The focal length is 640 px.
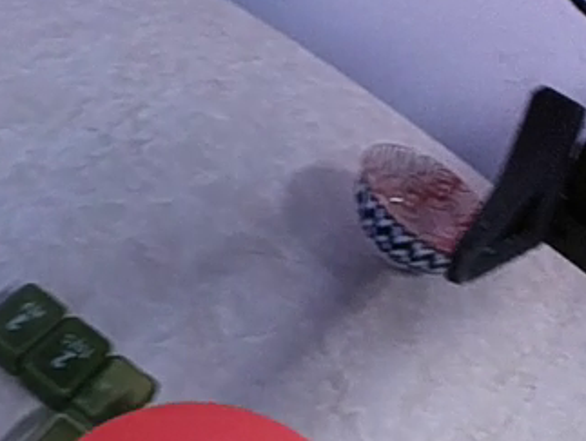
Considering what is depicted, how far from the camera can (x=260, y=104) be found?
1.916 feet

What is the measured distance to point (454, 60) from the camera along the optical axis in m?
0.722

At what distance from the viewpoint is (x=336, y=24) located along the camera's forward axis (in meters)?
0.775

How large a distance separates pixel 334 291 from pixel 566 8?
434 mm

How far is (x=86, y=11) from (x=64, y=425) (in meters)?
0.453

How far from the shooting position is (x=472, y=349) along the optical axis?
0.460 m

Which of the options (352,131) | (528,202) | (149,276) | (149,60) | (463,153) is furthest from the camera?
(463,153)

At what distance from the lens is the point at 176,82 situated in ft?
1.817

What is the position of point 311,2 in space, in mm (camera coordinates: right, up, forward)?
(29, 273, 779)

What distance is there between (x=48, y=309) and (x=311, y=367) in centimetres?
16.2

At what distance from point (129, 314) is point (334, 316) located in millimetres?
140

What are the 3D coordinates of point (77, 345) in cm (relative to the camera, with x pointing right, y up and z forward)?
(-10.3, -6.0, 29.1)

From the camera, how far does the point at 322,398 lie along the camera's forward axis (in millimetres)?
367

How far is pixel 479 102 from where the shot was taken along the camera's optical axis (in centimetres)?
72.5

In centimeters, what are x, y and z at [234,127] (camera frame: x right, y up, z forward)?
(-4.8, 7.8, 53.5)

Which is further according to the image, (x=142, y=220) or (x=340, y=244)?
(x=340, y=244)

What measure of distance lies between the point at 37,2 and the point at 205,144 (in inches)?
9.68

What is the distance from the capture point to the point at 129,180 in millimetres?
432

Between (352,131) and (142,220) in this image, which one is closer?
(142,220)

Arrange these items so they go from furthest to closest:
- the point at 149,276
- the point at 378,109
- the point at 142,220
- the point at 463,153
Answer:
the point at 463,153, the point at 378,109, the point at 142,220, the point at 149,276

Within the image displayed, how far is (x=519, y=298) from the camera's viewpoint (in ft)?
1.764

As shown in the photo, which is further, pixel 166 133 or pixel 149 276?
pixel 166 133

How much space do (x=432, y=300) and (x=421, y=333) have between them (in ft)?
0.134
